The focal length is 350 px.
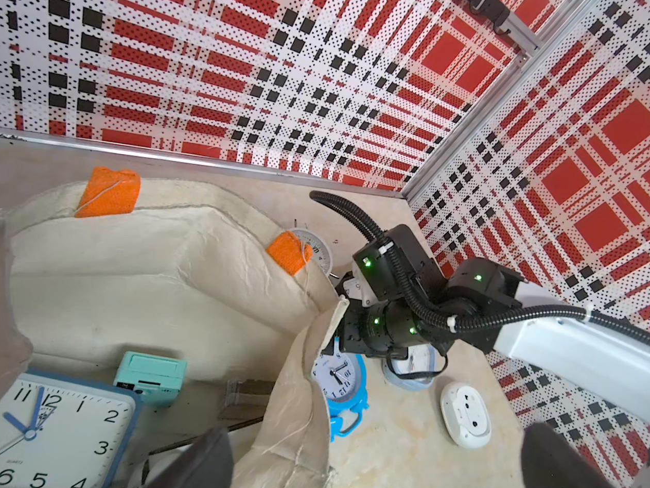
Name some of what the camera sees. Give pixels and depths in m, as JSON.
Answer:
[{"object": "square blue-framed alarm clock", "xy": [32, 439], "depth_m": 0.344}, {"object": "small teal clock", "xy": [151, 376], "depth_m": 0.386}]

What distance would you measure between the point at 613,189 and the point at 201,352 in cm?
74.2

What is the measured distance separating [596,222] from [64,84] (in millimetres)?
907

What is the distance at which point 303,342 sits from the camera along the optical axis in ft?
1.110

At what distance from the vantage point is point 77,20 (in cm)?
48.1

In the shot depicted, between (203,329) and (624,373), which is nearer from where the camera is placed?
(624,373)

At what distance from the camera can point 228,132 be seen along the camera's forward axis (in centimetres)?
69.3

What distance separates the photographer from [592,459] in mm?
616

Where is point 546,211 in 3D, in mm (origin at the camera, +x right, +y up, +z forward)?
(483, 67, 693)

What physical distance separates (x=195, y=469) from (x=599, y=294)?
2.540 ft

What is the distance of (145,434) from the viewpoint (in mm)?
405

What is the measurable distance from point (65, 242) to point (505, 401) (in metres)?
0.779

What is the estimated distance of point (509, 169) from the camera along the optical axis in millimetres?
763

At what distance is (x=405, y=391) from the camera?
0.593 m

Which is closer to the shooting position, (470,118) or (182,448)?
(182,448)

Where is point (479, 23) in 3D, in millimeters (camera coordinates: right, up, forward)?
(299, 394, 631)

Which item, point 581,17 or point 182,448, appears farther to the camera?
point 581,17

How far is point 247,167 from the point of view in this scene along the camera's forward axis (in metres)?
0.735
